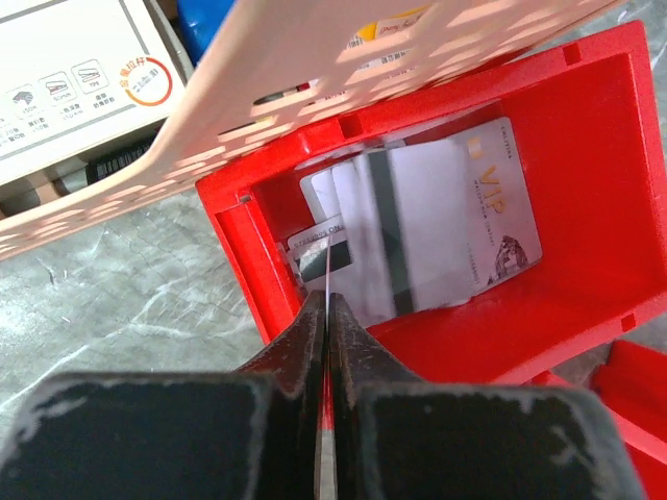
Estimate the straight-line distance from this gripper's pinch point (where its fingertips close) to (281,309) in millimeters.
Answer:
32

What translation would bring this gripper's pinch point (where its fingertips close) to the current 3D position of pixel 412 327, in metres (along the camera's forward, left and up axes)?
(0.066, -0.041, -0.021)

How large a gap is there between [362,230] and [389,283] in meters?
0.032

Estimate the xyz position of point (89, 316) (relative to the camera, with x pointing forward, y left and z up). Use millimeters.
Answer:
(193, 116, -30)

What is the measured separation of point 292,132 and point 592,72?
0.132 metres

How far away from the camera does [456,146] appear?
8.59 inches

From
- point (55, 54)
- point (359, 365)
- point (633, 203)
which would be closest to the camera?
point (359, 365)

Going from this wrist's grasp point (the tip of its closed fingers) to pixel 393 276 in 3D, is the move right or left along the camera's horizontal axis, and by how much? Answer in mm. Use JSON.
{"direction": "right", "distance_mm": 31}

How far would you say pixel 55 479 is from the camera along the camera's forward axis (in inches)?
1.16

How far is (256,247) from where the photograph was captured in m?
0.166

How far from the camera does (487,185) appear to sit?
0.736 ft

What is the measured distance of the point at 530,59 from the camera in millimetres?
142

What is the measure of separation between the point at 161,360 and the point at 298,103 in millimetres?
162

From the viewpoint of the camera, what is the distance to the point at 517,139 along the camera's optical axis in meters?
0.223

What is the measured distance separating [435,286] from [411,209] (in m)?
0.044

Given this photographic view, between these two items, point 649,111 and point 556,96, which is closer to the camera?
point 649,111

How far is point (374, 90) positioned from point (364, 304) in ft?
0.400

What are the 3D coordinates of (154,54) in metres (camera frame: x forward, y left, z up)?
(0.150, 0.066, 0.073)

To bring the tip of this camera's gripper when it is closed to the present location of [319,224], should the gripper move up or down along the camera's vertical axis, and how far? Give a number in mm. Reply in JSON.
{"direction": "up", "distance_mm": 33}

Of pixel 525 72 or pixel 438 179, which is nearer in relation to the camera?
pixel 525 72

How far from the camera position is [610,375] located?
0.263m

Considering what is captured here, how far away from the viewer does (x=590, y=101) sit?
176mm

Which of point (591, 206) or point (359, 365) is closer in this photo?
point (359, 365)

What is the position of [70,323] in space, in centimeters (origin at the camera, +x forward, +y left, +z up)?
(19.2, 12.4, -3.4)

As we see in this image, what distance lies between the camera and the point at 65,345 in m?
0.192

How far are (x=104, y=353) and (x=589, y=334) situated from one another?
0.218 m

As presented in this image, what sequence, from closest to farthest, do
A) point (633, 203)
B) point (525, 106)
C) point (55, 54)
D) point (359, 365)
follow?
point (359, 365)
point (55, 54)
point (633, 203)
point (525, 106)
